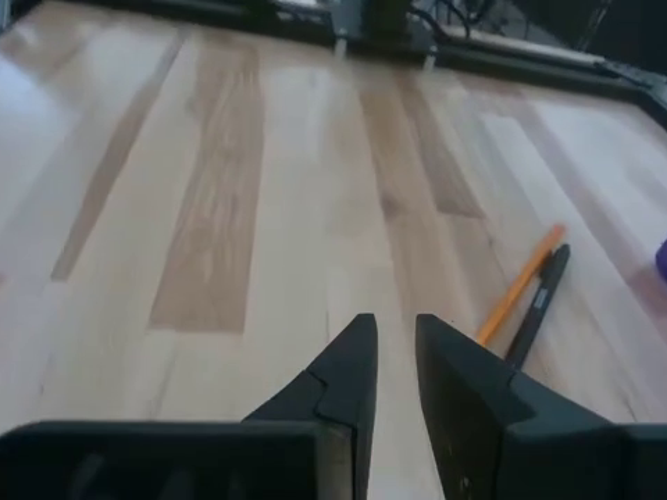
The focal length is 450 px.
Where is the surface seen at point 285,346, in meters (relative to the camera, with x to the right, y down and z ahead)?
(-0.024, 0.048, 0.228)

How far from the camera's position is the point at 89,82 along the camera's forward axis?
377mm

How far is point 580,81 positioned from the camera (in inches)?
22.84

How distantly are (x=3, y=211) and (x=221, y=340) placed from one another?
15.0 centimetres

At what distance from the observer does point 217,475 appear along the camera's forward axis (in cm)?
3.7

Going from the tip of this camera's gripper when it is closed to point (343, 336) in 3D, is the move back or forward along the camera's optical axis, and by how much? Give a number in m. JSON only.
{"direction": "back", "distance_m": 0.018}

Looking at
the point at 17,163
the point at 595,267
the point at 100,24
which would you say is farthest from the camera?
the point at 100,24

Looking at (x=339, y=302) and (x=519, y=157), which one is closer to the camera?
(x=339, y=302)

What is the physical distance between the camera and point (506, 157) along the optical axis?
1.367 feet

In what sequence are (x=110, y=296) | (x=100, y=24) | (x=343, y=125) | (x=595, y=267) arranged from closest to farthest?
(x=110, y=296)
(x=595, y=267)
(x=343, y=125)
(x=100, y=24)

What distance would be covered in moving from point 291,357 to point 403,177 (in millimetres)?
191

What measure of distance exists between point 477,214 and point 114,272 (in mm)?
248

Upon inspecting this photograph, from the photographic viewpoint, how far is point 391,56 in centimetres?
52.5

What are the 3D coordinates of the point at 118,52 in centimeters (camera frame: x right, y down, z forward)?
(-19.7, -18.2, 42.4)

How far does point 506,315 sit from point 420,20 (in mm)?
424

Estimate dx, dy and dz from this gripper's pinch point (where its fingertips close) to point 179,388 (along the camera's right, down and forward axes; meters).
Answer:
(-0.084, 0.042, 0.095)

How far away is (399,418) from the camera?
0.21 m

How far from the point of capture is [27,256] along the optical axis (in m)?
0.24

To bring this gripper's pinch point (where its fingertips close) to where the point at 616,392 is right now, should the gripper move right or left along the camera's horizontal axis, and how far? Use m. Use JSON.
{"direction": "right", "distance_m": 0.142}

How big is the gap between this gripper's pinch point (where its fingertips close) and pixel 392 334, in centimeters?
14.0

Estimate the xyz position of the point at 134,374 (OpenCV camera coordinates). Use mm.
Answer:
(-88, 55, 204)

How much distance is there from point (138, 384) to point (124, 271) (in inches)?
2.72

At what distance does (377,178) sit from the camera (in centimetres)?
35.0

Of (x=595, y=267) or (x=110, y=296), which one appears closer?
(x=110, y=296)

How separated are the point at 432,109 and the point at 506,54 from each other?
0.687 feet

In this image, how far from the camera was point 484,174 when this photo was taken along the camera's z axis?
0.39 metres
